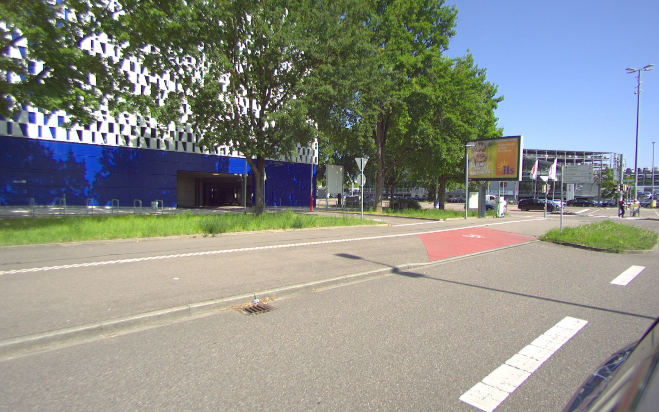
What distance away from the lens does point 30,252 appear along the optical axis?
297 inches

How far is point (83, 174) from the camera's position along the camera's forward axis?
23525mm

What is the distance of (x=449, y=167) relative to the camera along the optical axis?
3350cm

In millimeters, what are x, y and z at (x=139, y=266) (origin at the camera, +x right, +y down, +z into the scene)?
(-3695, 1122, 6700)

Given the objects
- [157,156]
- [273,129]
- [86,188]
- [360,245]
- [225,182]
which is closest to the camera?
[360,245]

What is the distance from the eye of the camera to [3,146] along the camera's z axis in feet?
67.5

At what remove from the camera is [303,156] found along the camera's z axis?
124 ft

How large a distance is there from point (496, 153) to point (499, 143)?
2.01 feet

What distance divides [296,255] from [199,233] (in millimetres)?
4280

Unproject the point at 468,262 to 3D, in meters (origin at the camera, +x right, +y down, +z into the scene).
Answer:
(3.51, 1.36, 8.76)

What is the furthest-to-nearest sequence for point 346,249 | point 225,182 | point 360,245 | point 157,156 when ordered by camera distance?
point 225,182 → point 157,156 → point 360,245 → point 346,249

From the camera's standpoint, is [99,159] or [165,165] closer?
[99,159]

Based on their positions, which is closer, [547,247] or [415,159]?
[547,247]

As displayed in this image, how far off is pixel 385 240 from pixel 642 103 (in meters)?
38.1

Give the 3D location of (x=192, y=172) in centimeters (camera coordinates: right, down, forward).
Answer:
(-1334, -317, 3347)

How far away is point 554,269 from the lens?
7.81 m

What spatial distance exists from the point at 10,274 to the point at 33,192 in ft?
68.2

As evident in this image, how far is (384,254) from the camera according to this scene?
29.6 ft

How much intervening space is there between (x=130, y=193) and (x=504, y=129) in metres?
32.7

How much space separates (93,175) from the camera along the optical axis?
23.9m

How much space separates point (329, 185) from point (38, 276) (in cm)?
2605

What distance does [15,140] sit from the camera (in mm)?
20943

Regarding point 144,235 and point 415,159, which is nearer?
point 144,235
